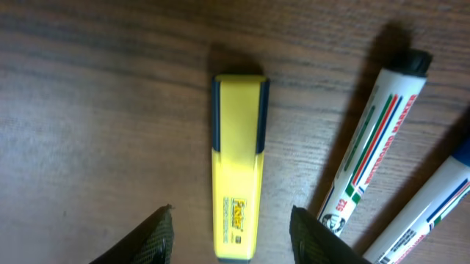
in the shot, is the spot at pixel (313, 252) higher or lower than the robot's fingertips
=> lower
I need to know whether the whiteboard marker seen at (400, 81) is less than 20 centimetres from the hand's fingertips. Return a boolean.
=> true
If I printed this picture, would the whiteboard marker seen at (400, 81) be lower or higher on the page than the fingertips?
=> higher
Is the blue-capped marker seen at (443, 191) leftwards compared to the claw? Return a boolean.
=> false
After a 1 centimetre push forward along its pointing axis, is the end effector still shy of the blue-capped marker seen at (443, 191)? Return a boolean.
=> true
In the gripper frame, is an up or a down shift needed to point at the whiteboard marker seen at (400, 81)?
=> up
